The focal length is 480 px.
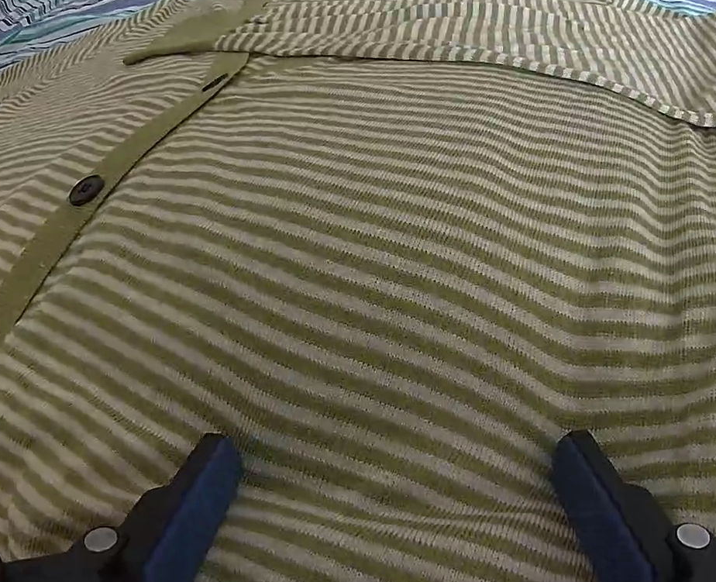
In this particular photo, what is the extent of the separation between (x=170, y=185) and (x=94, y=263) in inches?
1.50

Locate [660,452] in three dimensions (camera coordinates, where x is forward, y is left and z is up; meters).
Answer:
(0.086, -0.067, -0.035)

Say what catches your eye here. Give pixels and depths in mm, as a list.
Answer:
- green-and-cream striped cardigan [385,214]: 134 mm

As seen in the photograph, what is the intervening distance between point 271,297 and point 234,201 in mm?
41

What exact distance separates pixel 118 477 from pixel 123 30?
43.4 centimetres

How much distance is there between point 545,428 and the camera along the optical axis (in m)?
0.10

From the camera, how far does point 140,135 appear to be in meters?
0.18

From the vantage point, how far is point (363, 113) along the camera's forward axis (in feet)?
0.57

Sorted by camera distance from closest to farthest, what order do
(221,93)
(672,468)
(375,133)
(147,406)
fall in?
(672,468) < (147,406) < (375,133) < (221,93)

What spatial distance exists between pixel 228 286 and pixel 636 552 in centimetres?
11.1

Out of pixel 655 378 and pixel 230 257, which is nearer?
pixel 655 378

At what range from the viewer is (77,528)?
85mm

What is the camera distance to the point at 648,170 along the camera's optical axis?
14.4cm

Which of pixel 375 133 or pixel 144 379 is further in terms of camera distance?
pixel 375 133

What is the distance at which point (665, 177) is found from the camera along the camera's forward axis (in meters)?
0.14

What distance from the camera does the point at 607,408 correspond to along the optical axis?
0.321 ft

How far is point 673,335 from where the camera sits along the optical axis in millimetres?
103

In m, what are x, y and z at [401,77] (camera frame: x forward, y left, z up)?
(0.200, -0.018, 0.097)
